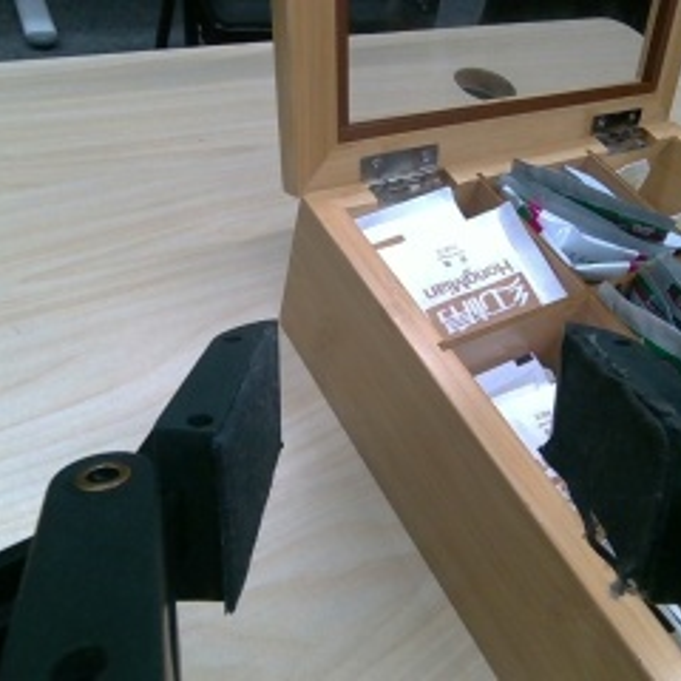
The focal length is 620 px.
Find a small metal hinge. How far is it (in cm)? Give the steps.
Location: (401, 174)
Edge pixels: (396, 151), (410, 198)
Size in pixels = sqrt((410 - 396)**2 + (198 - 151)**2) = 49 px
Actual size ~ 1.9 cm
Distance = focal length * actual size / size in pixels = 620 * 1.9 / 49 = 24.0 cm
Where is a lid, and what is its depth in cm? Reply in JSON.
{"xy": [384, 83], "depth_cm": 24.9}
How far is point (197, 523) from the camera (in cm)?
7.4
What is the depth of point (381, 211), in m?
0.237
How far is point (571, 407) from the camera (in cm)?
10.2
